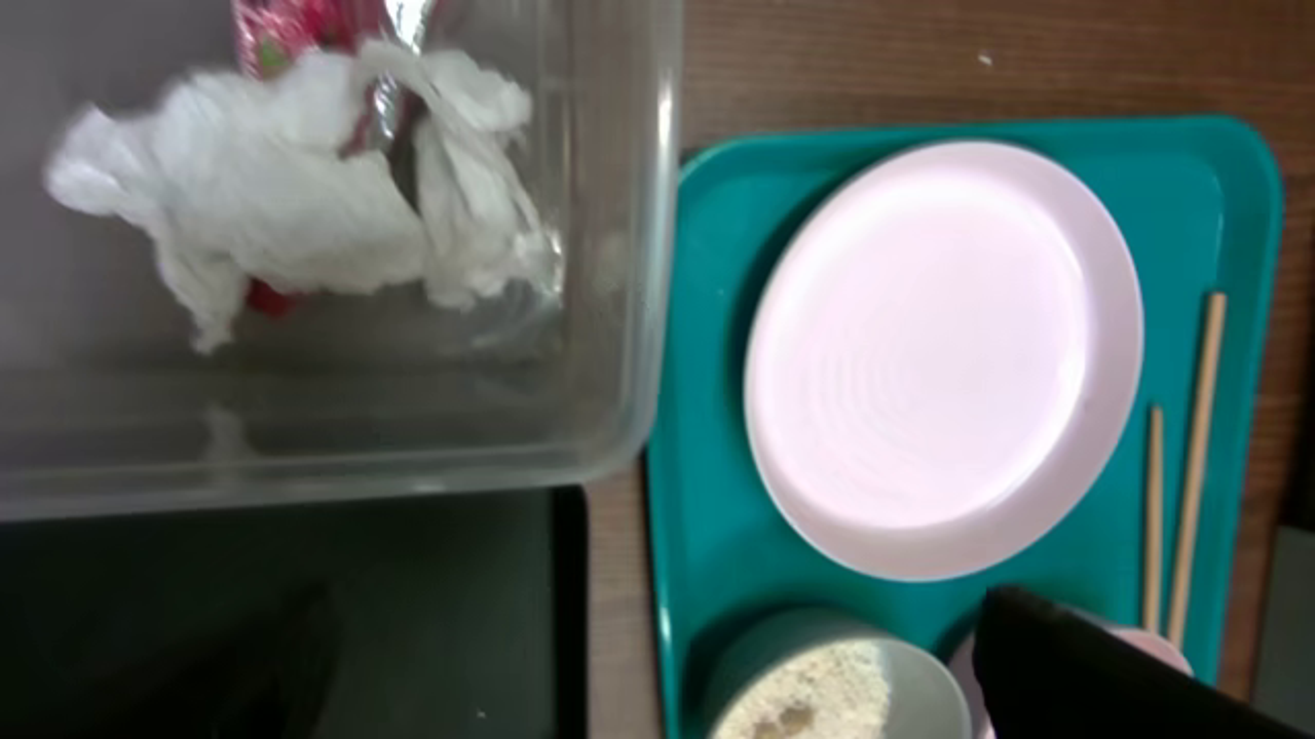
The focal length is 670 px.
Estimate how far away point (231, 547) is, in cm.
25.0
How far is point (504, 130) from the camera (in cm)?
21.3
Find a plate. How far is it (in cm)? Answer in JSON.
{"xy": [942, 366], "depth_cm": 29.4}
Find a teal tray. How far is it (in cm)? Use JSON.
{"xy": [1180, 173], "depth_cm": 30.5}
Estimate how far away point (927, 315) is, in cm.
28.7
